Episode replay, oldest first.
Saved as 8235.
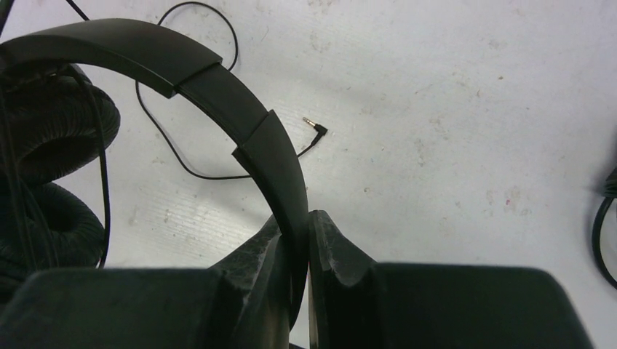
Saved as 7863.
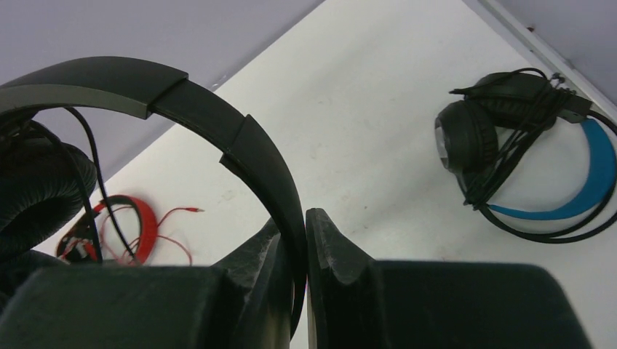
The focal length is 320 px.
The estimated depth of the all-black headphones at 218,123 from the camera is 0.086 meters.
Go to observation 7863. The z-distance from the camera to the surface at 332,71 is 0.553 meters.
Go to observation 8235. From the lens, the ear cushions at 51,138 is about 0.135 meters away.
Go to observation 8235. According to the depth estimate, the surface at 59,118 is 0.133 meters from the camera.
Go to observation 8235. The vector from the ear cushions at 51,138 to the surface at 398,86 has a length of 0.294 meters.
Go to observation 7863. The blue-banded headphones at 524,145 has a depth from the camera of 0.357 meters.
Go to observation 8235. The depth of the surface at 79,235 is 0.174 meters.
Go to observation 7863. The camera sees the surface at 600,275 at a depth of 0.375 meters.
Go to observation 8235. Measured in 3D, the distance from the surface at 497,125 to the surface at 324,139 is 0.183 meters.
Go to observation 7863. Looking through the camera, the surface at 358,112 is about 0.522 meters away.
